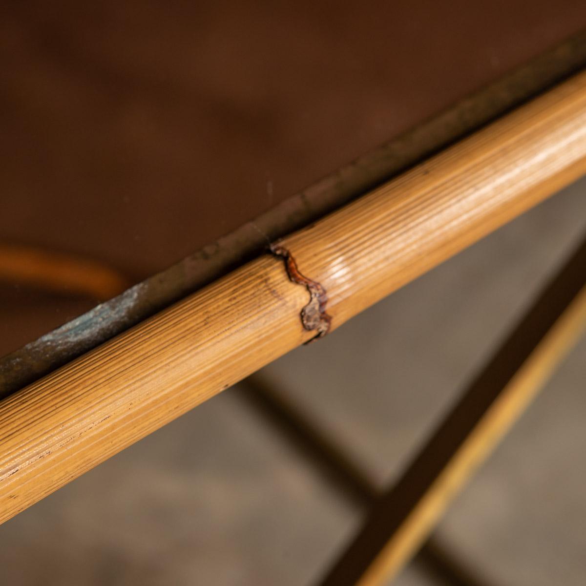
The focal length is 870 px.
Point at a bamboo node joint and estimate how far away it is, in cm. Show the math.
Pixel: (316, 295)
Endpoints: (277, 242), (325, 333)
Size in the image = sqrt((325 - 277)^2 + (333 - 242)^2) = 103 px
True size ≈ 2.2 cm
Distance = focal length * true size / size in the image = 870 * 2.2 / 103 = 18.6 cm
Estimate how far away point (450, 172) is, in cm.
19.1
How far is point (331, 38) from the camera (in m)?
0.241
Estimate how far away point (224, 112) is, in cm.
23.3
